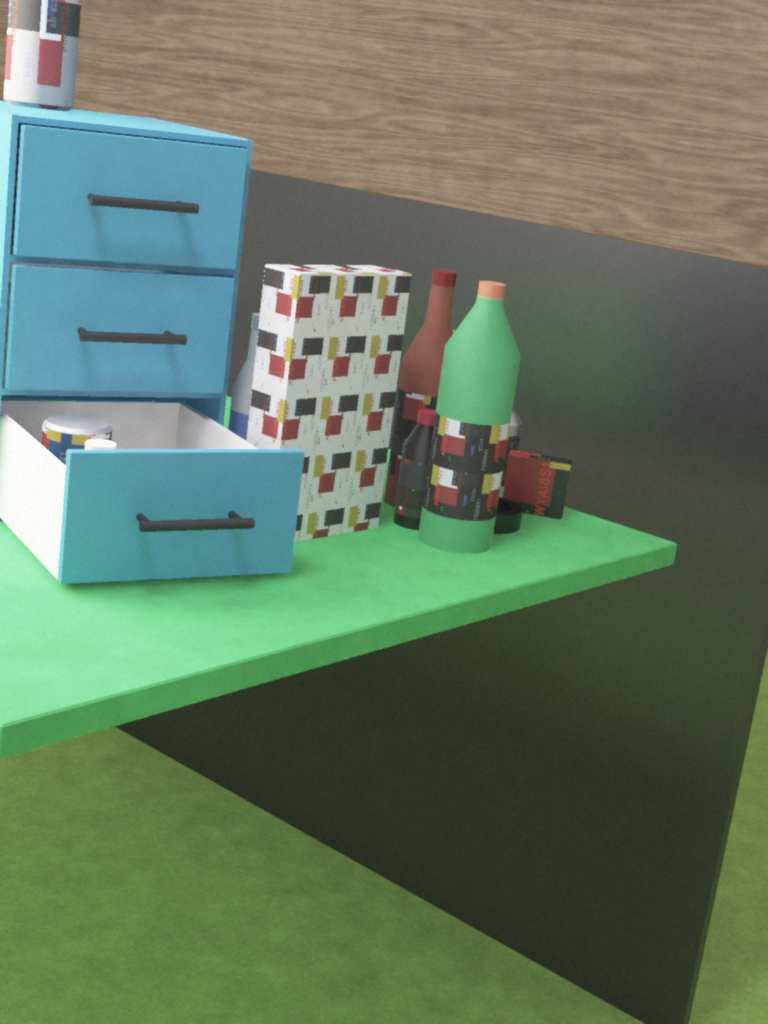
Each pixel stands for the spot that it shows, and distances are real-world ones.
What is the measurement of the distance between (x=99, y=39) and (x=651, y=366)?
352.0cm

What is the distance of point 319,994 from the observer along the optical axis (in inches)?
93.46

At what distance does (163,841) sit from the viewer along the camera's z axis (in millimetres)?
2777

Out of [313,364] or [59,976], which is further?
[59,976]

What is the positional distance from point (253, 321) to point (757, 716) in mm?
2380

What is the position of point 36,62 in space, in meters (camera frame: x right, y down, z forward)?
(-0.400, -0.517, 1.728)

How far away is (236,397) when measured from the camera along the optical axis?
1.796m

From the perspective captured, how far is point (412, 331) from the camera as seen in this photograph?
2.552 metres

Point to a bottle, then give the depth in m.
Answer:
(471, 428), 1.715 m

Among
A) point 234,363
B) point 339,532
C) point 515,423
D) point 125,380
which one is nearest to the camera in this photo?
point 125,380

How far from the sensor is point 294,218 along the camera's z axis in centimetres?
269.9

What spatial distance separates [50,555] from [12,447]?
0.166 meters

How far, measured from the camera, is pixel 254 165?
5026 mm

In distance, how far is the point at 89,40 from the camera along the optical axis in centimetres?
518.9

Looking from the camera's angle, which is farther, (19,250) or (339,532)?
(339,532)

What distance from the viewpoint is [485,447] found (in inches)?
67.86

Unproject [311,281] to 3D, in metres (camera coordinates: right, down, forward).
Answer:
(-0.078, -0.248, 1.616)

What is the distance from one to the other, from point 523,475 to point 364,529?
26.8cm
